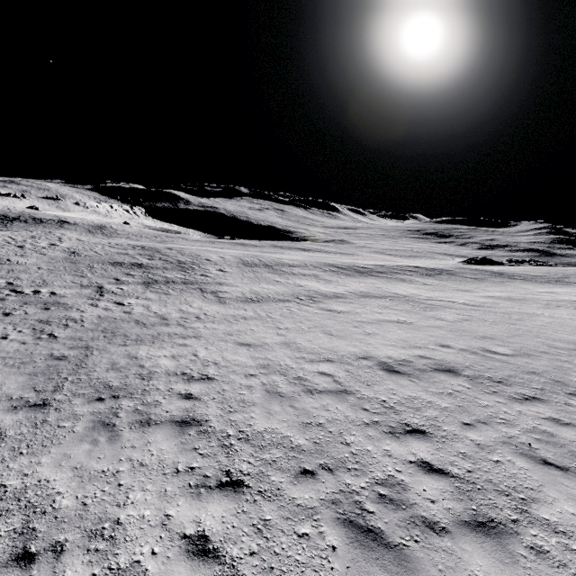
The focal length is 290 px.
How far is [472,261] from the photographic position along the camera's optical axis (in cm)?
7131

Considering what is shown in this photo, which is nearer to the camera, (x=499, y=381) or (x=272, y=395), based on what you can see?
(x=272, y=395)

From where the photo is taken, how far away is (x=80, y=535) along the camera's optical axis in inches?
162

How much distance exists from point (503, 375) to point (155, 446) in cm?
1023

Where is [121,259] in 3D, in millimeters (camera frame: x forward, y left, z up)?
(29719, 17135, 2925)

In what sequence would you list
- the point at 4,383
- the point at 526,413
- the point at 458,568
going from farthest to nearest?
the point at 4,383, the point at 526,413, the point at 458,568

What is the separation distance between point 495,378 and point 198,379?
30.4 ft

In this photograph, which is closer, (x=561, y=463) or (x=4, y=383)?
(x=561, y=463)

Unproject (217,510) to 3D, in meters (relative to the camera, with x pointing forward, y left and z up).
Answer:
(4.52, 1.11, -3.49)

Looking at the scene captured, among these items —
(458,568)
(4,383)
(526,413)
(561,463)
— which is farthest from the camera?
(4,383)

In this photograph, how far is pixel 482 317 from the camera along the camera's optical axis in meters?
17.2

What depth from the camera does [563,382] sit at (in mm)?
8836

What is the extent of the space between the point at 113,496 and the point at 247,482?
218cm

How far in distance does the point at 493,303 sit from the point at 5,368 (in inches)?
1106

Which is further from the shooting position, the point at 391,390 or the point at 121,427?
the point at 391,390

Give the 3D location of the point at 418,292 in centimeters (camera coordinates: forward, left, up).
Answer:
(2695, -1217, -38)

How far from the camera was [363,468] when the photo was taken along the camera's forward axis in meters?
5.39

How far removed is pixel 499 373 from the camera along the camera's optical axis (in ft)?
30.8

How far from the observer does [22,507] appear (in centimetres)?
456

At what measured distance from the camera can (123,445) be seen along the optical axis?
19.4ft

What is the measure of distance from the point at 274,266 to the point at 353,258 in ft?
111

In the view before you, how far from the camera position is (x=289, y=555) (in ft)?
12.7

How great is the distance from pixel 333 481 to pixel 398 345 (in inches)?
312
